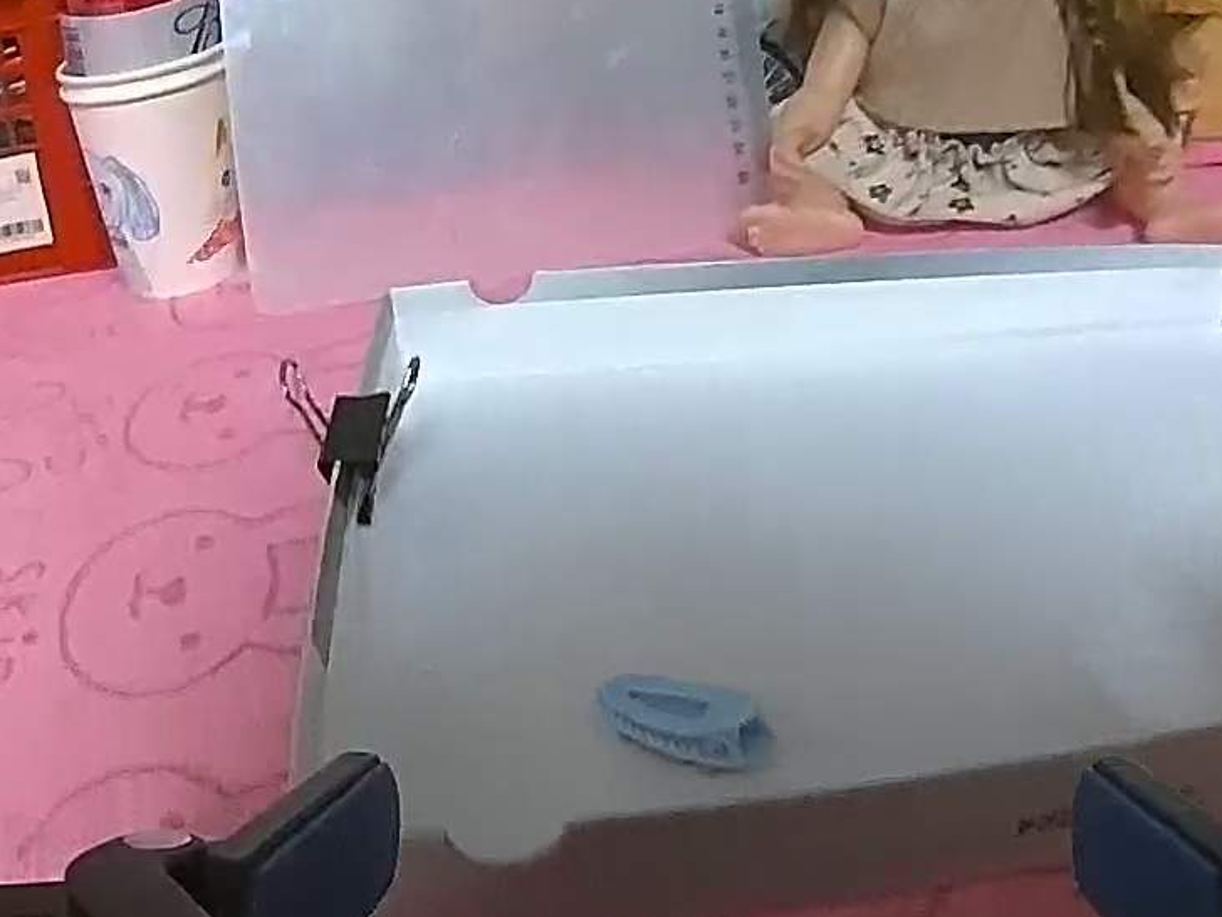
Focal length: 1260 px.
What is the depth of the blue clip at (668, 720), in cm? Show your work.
Physical span ≈ 3.7 cm
Endpoints: (601, 709), (771, 738)
Span in pixels = √((771 - 601)² + (738 - 709)²) = 172 px
Distance = focal length · physical span / span in pixels = 1260 · 3.7 / 172 = 27.1 cm
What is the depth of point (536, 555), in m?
0.322
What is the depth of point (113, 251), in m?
0.479
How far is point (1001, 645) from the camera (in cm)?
29.6
